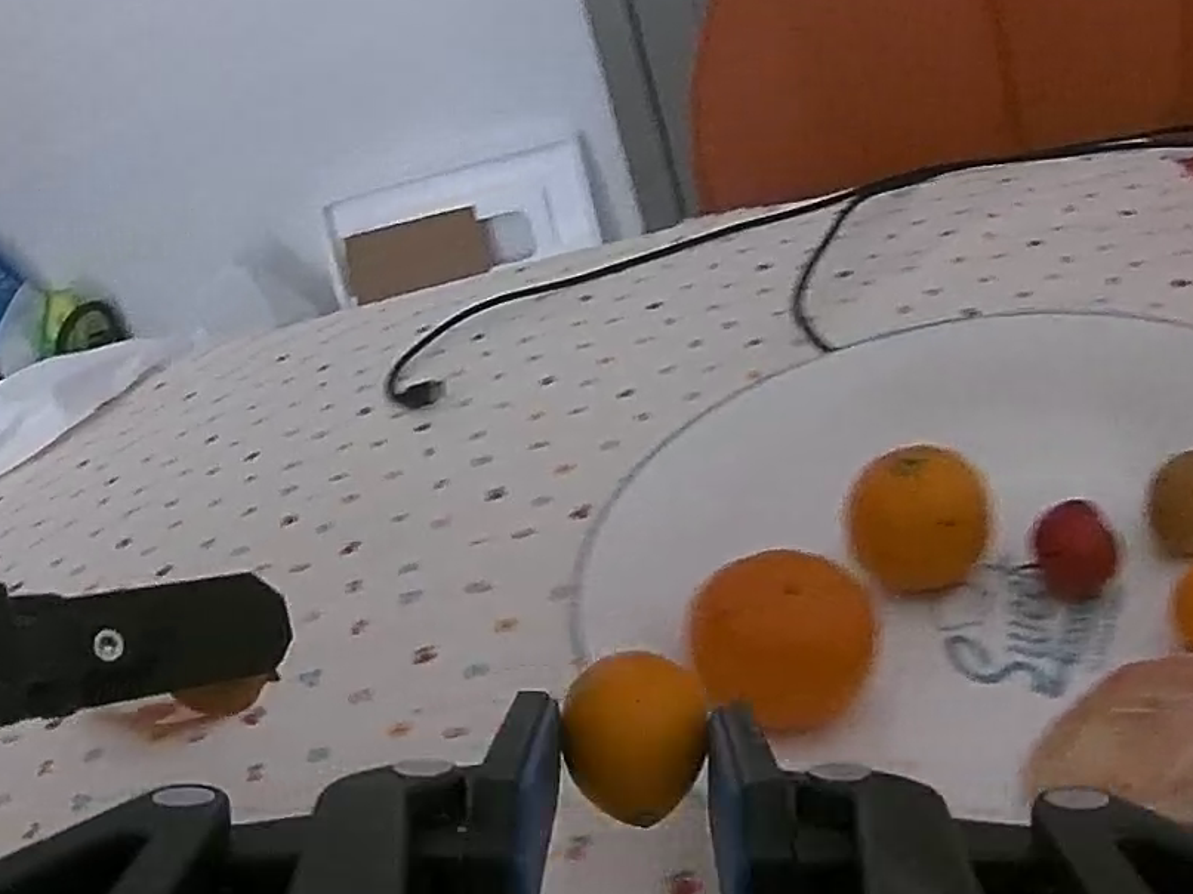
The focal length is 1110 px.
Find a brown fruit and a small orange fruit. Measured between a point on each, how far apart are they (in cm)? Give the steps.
Brown fruit: at (1187, 501), depth ≈ 25.0 cm
Small orange fruit: at (635, 733), depth ≈ 12.3 cm
Difference across the image ≈ 13.7 cm
Depth difference = 25.0 − 12.3 = 12.7 cm
Distance = √(difference across the image² + depth difference²) = √(13.7² + 12.7²) = 18.7 cm
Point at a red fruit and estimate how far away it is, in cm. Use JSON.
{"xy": [1075, 545], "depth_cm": 24.9}
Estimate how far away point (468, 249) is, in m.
1.778
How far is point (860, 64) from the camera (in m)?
0.717
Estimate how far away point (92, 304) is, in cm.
181.1
